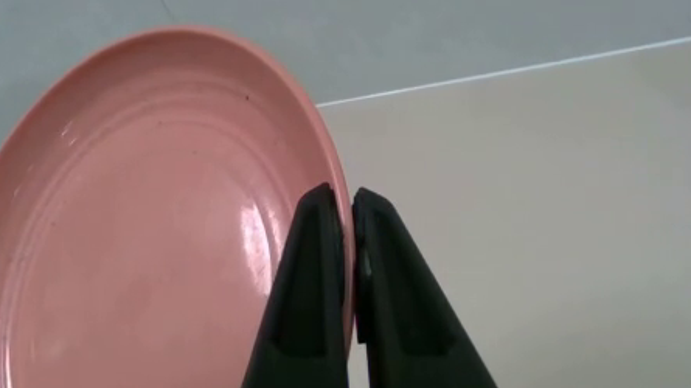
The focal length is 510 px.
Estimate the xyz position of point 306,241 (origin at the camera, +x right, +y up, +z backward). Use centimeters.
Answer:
(-0.8, -0.9, -9.7)

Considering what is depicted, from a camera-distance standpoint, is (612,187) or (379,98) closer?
(612,187)

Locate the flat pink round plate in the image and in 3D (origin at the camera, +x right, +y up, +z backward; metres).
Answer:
(128,280), at (-0.070, -0.028, -0.156)

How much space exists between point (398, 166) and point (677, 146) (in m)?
0.242

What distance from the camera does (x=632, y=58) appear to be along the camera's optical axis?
1.796 ft

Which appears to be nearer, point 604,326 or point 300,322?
point 300,322

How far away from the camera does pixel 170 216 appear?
6.13 inches

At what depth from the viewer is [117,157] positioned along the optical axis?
168 mm

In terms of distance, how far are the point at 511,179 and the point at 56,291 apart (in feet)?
1.302

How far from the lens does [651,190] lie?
41.0cm

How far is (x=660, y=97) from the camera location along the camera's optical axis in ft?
1.601

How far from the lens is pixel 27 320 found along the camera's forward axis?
0.165m

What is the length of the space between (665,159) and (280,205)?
402mm

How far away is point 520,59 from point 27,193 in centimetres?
57.0

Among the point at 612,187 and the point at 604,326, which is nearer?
the point at 604,326

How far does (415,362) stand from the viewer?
0.076 meters

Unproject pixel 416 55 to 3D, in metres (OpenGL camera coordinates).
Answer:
(0.087, 0.172, -0.649)

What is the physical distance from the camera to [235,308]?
0.139 meters
